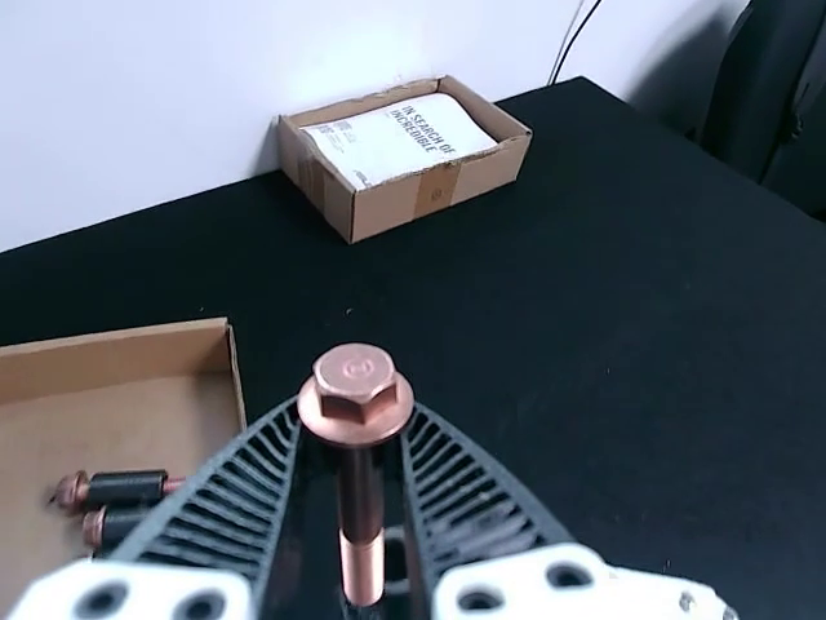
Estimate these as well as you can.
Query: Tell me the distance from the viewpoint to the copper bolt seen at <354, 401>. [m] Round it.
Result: 0.11 meters.
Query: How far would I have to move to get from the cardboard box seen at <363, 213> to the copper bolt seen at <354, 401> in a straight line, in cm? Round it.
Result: 39 centimeters.
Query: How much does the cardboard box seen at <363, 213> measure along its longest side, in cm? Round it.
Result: 22 centimeters.
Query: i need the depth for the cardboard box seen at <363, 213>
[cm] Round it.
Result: 48 centimeters.
